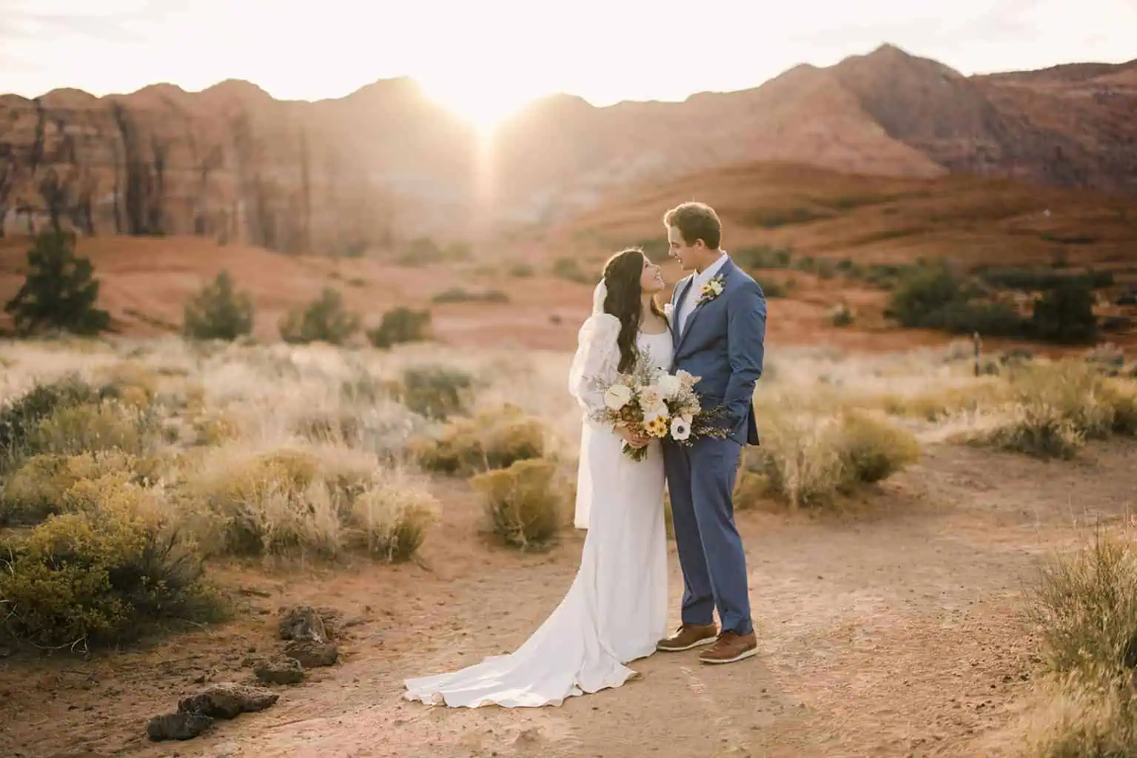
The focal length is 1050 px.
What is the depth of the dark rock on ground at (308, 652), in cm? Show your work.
Edges: (285, 653), (339, 651)
Physical size ~ 33.3 cm
Size in the image = sqrt((339 - 285)**2 + (653 - 651)**2) = 54 px
Depth = focal length * physical size / size in the image = 1050 * 33.3 / 54 = 647.5 cm
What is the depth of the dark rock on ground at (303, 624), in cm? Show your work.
Edges: (278, 626), (327, 626)
Physical size ~ 31.8 cm
Size in the image = 327 - 278 = 49 px
Depth = focal length * physical size / size in the image = 1050 * 31.8 / 49 = 681.4 cm
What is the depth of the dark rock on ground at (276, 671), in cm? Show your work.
Edges: (253, 671), (305, 671)
Physical size ~ 29.8 cm
Size in the image = 305 - 253 = 52 px
Depth = focal length * physical size / size in the image = 1050 * 29.8 / 52 = 601.7 cm
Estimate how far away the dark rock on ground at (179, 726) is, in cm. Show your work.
Edges: (146, 727), (213, 724)
Physical size ~ 32.9 cm
Size in the image = sqrt((213 - 146)**2 + (727 - 724)**2) = 67 px
Depth = focal length * physical size / size in the image = 1050 * 32.9 / 67 = 515.6 cm
